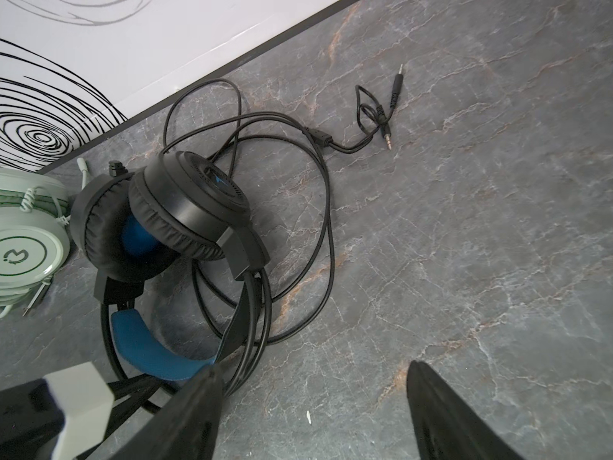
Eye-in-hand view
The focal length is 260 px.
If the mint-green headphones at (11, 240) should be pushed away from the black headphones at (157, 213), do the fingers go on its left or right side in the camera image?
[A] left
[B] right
B
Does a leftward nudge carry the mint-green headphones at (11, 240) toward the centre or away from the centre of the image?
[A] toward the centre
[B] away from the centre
B
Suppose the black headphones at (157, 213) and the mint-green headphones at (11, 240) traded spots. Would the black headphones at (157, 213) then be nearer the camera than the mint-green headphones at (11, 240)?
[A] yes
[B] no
B
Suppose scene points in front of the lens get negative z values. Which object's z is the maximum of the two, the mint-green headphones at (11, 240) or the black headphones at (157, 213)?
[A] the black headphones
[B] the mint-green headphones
A
